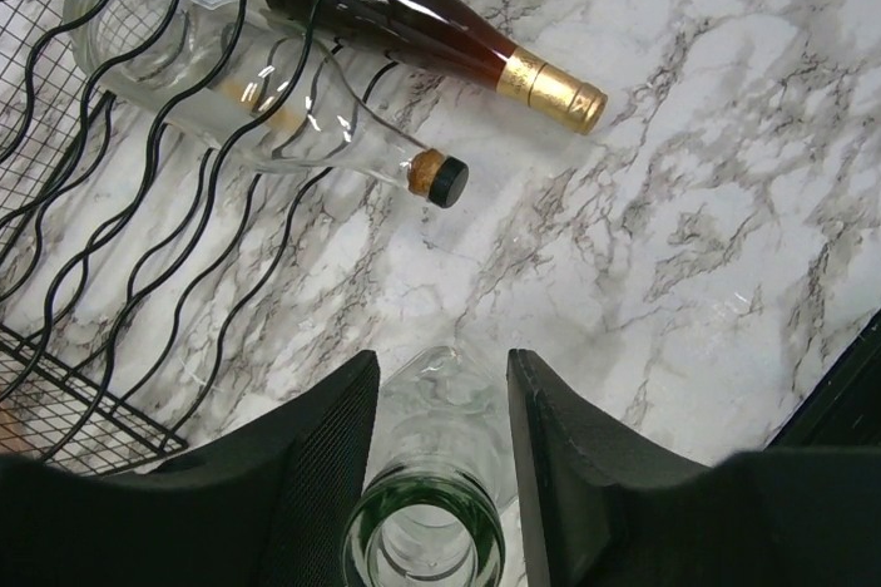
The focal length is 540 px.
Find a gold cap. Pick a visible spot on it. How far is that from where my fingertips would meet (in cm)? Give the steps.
Where the fingertips would meet: at (442, 361), depth ≈ 14.9 cm
Gold cap: at (535, 84), depth ≈ 32.0 cm
Forward = object depth − fingertip depth = 32.0 − 14.9 = 17.1 cm
Right of the fingertips ≈ 4.7 cm
Down from the fingertips ≈ -14.2 cm
Distance = √(forward² + right² + down²) = √(17.1² + 4.7² + (-14.2)²) = 22.7 cm
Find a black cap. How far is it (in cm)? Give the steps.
Location: (450, 178)
Edges: (437, 205), (460, 160)
Size in the image = √((460 − 437)² + (205 − 160)²) = 51 px
Actual size ≈ 2.8 cm
Depth = focal length × actual size / size in the image = 540 × 2.8 / 51 = 29.6 cm
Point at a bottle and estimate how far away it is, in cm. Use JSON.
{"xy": [325, 132], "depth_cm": 32.2}
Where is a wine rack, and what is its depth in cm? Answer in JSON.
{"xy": [23, 117], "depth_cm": 40.2}
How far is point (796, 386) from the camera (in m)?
0.339
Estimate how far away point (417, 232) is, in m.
0.369
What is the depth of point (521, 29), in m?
0.382
